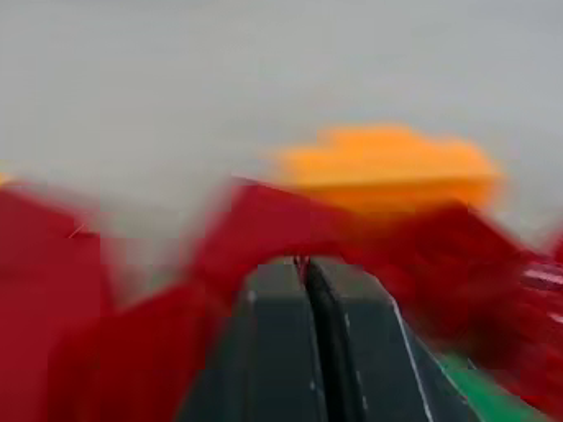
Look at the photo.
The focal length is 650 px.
**Question:** So which is further, the surface at [421, 225] or the surface at [81, 248]? Tell me briefly.
**Answer:** The surface at [421, 225] is more distant.

**Question:** Give me the depth of the surface at [553, 256]. Roughly is fine. Tell me briefly.
**Answer:** Roughly 17 centimeters from the viewpoint.

**Question:** Along the viewing direction, how far away is the surface at [435, 263]? Roughly is fine. Tell me briefly.
**Answer:** Looks like 17 centimeters.

**Question:** I want to know how far the surface at [383, 380] is from the camera. Roughly is fine. Tell me briefly.
**Answer:** It's about 7 centimeters away.

